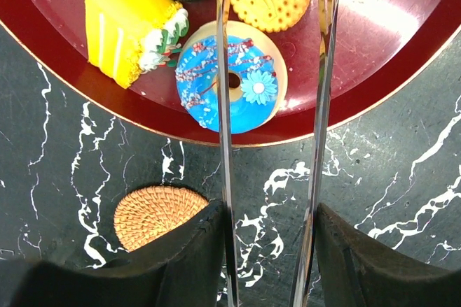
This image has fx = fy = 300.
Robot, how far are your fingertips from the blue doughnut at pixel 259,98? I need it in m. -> 0.066 meters
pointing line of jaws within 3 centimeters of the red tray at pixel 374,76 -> no
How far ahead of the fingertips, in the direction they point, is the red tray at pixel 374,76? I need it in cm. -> 9.3 centimeters
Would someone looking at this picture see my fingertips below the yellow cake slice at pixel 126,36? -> yes
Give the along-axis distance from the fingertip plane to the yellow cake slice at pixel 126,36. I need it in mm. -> 72 millimeters
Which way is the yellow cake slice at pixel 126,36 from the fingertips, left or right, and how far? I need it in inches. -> left: 2.9 inches
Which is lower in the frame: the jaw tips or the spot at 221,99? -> the jaw tips
